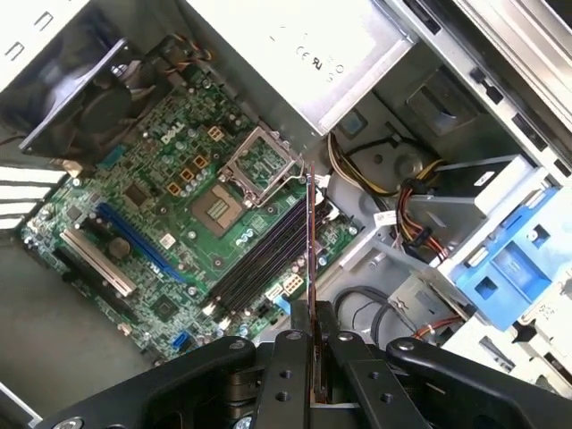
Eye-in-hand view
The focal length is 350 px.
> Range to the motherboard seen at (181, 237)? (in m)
The z-distance from the camera to the motherboard seen at (181, 237) is 0.354 m.
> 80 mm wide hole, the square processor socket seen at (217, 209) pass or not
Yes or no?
yes
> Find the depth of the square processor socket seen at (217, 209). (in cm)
The distance between the lens and the square processor socket seen at (217, 209) is 35.2 cm.
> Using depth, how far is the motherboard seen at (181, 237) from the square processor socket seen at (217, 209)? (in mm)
Taking depth into account, the motherboard seen at (181, 237) and the square processor socket seen at (217, 209) are 46 mm apart.
